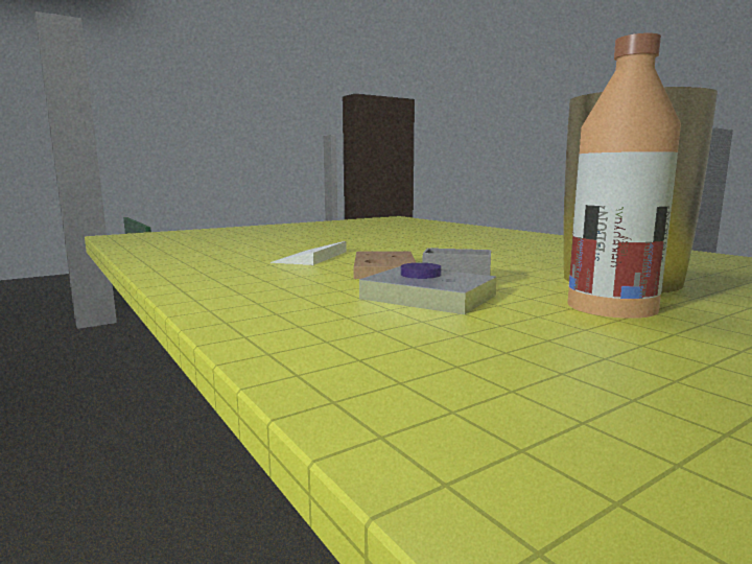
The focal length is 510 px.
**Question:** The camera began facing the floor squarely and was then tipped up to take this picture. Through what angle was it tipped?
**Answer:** 78 degrees.

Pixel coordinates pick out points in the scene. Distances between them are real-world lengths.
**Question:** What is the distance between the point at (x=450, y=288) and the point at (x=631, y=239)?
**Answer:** 5.4 in.

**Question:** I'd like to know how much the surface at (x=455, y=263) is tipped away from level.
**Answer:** 90 degrees.

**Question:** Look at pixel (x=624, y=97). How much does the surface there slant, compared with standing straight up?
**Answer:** 28 degrees.

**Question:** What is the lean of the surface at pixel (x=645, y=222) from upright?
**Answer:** 0 degrees.

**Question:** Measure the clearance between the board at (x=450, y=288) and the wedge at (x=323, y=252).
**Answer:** 5.6 in.

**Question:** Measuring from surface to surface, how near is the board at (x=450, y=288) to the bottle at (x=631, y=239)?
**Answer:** 2.4 in.

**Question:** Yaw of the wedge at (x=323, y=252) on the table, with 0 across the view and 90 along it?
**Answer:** 72 degrees.

